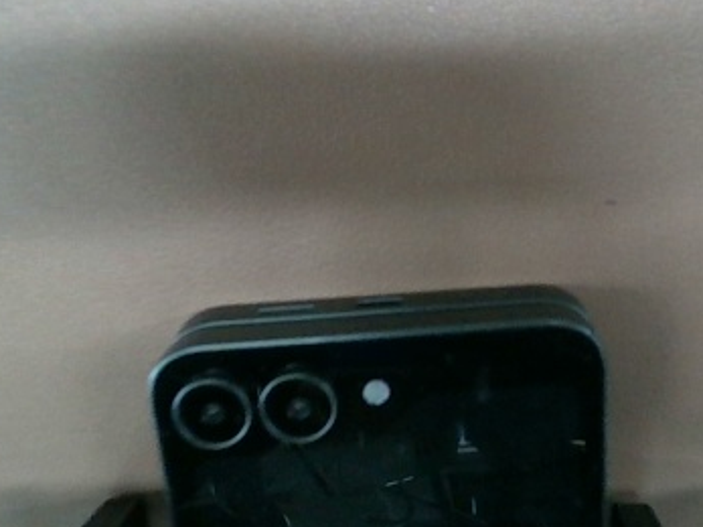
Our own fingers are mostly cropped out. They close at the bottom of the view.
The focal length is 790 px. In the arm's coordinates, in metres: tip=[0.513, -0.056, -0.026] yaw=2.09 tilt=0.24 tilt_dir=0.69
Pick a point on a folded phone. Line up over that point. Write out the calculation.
Folded phone: pixel (383, 519)
Going straight down, the gripper lands at: (380, 520)
Offset right in the image ≈ 0.002 m
Offset up in the image ≈ 0.024 m
Image right, in the arm's axes = (cos(yaw), sin(yaw)) = (cos(2.09), sin(2.09)) = (-0.496, 0.868)
Image up, in the arm's axes = (-sin(yaw), cos(yaw)) = (-0.868, -0.496)
Move = offset right * image right + offset up * image up = 0.002 * (-0.496, 0.868) + 0.024 * (-0.868, -0.496) = (-0.022, -0.010) m
New position = tip + move = (0.513, -0.056) + (-0.022, -0.010) = (0.491, -0.066) m
Length of the move = sqrt((-0.022)^2 + (-0.010)^2) = 0.024 m
Lined up to begin with (within 0.02 m)? 0.024 >= 0.02, so no
